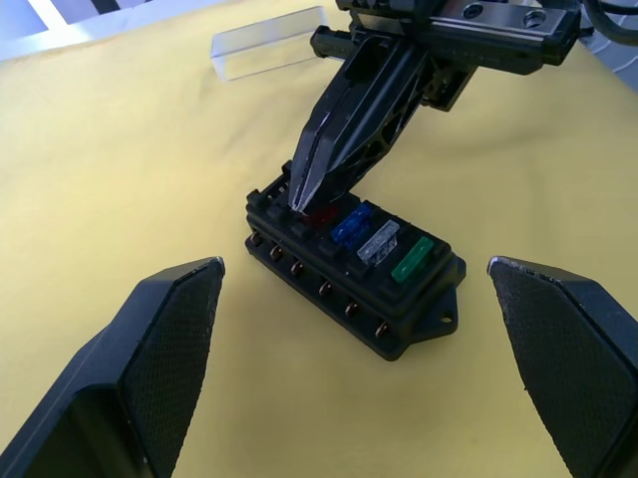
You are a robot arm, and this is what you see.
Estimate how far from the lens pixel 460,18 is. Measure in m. 0.125
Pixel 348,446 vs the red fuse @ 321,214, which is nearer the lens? pixel 348,446
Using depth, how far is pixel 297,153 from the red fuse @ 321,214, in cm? 2.7
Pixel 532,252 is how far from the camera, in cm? 16.5
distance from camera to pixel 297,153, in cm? 15.2
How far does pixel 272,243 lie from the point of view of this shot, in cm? 17.8
